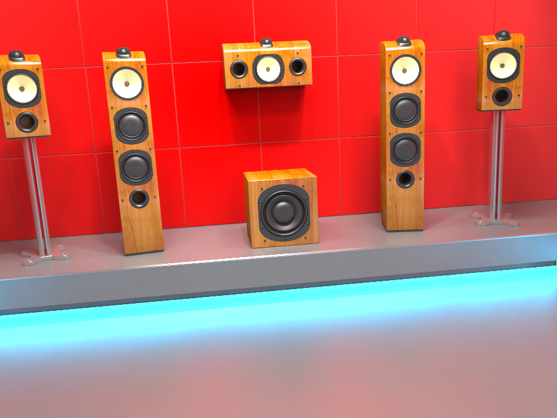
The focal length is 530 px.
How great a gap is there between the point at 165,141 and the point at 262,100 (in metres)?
0.64

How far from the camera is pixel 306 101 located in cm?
330

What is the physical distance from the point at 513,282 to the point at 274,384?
1.56 m

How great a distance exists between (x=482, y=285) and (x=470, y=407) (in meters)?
1.18

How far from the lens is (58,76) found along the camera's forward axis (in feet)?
10.1

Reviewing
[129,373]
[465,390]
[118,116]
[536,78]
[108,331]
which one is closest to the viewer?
[465,390]

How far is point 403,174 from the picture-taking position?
10.3ft

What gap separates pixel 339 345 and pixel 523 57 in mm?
1812

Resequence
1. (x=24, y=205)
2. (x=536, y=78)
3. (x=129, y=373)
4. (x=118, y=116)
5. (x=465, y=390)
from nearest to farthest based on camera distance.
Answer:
(x=465, y=390)
(x=129, y=373)
(x=118, y=116)
(x=24, y=205)
(x=536, y=78)

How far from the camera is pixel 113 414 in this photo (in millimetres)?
1793

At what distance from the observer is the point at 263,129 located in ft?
10.8

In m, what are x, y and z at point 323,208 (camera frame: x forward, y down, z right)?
(3.45, -0.01, 0.29)

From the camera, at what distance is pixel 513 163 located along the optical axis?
3.56m

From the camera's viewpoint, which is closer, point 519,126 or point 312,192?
point 312,192

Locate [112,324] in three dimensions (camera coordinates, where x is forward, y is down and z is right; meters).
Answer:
(2.54, 0.55, -0.79)

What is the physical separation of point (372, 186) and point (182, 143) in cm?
124

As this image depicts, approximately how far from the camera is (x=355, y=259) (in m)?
2.70

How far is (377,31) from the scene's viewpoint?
327cm

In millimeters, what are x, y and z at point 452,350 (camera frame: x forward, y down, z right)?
(2125, 564, 692)

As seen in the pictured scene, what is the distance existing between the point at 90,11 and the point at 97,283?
158 centimetres

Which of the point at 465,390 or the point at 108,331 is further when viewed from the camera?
the point at 108,331

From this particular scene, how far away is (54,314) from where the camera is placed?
2.70 m

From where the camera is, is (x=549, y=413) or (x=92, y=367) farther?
(x=92, y=367)
